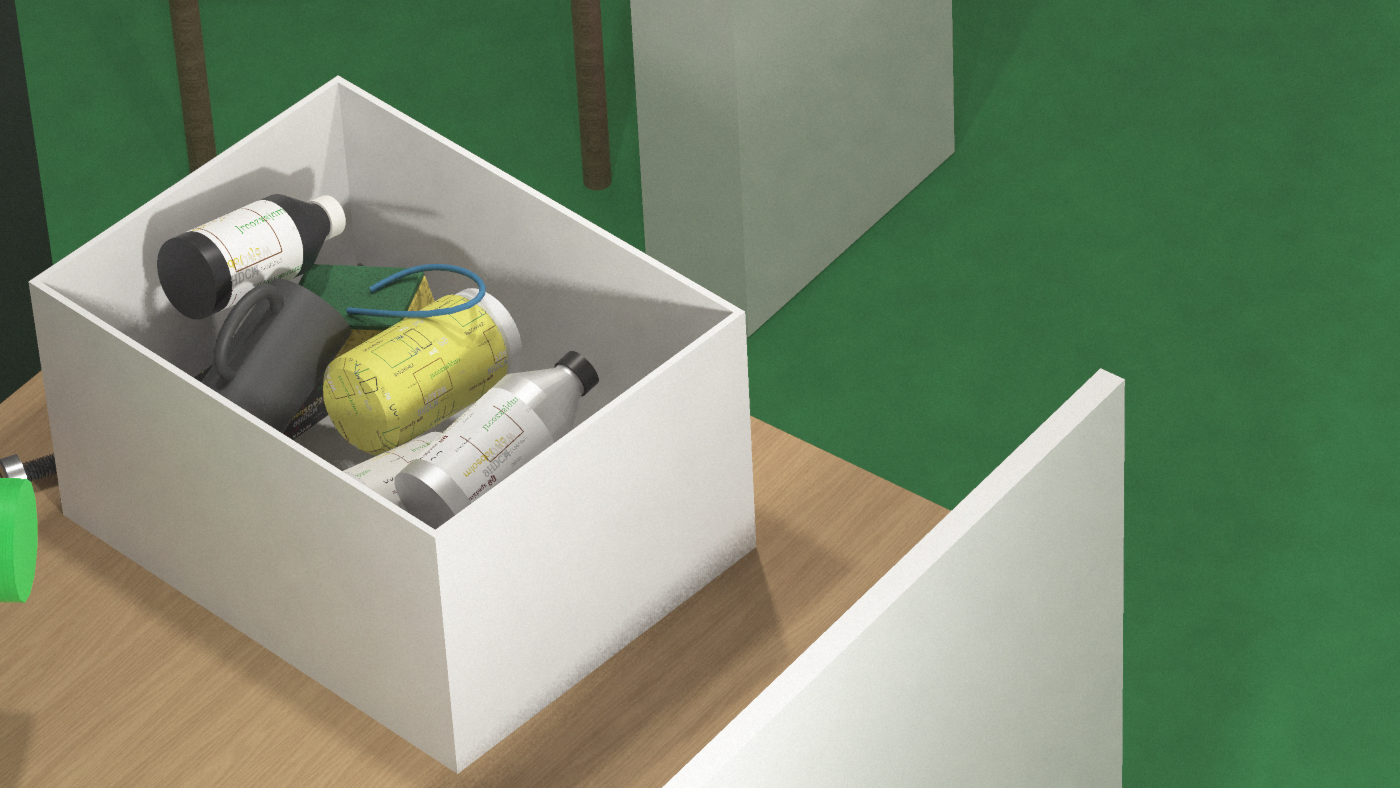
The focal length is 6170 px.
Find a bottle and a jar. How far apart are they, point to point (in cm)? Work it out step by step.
Bottle: pixel (494, 439), depth: about 419.5 cm
Jar: pixel (420, 372), depth: about 427.1 cm
Gap across the image: about 7.1 cm
Depth gap = 427.1 - 419.5 = 7.6 cm
Total distance = sqrt(gap across the image^2 + depth gap^2) = sqrt(7.1^2 + 7.6^2) = 10.4 cm
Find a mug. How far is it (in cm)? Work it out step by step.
Location: (275, 350)
Edge pixels: (236, 404), (311, 292)
Span in the image = sqrt((311 - 236)^2 + (404 - 292)^2) = 135 px
Physical span: about 9.7 cm
Depth = focal length * physical span / span in the image = 6170 * 9.7 / 135 = 443.3 cm
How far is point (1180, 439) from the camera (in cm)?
567.9
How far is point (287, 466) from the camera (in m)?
4.153
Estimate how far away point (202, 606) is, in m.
4.344
